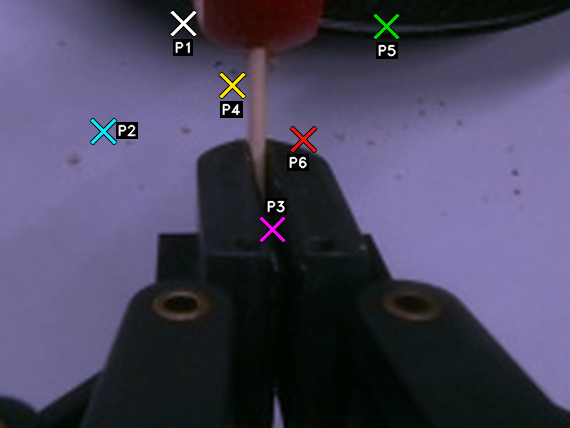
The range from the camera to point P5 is 151 millimeters.
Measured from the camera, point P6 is 161 millimeters away.
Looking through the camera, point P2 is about 152 millimeters away.
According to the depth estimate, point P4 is 165 millimeters from the camera.
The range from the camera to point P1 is 172 millimeters.
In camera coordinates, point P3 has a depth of 91 millimeters.
